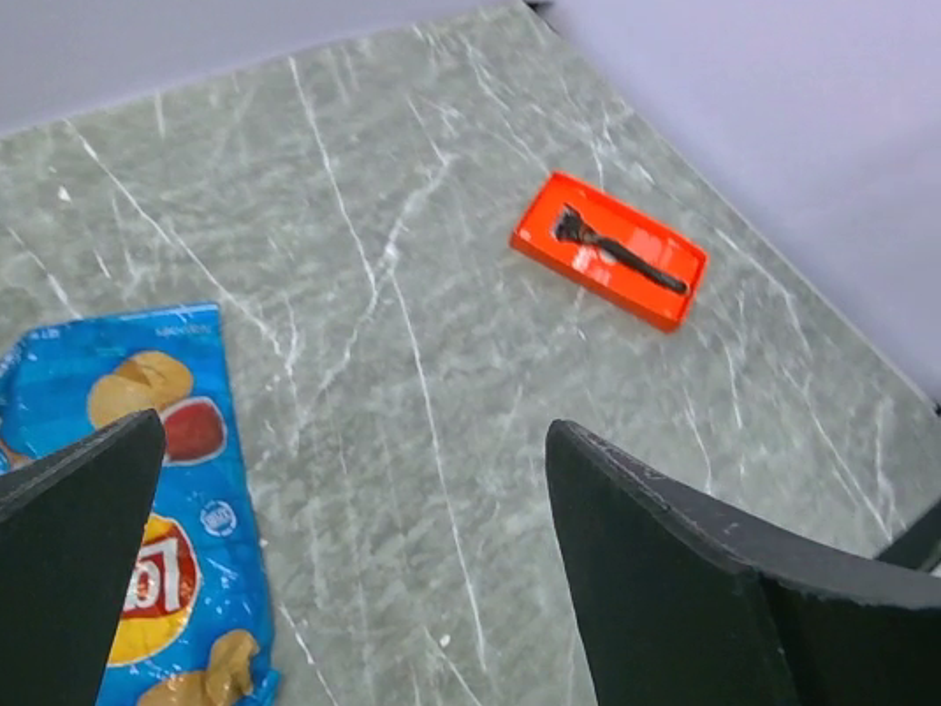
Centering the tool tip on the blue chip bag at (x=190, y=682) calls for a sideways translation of eleven centimetres to the left.
